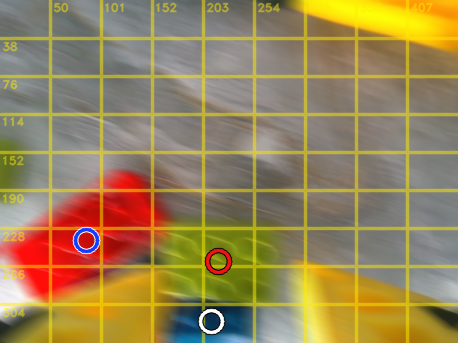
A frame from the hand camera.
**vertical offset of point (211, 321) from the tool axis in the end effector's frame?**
2.8 cm down.

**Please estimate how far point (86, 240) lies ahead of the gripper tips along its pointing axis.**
2.8 cm.

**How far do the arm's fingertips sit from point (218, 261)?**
2.1 cm.

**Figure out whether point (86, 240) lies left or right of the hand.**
Left.

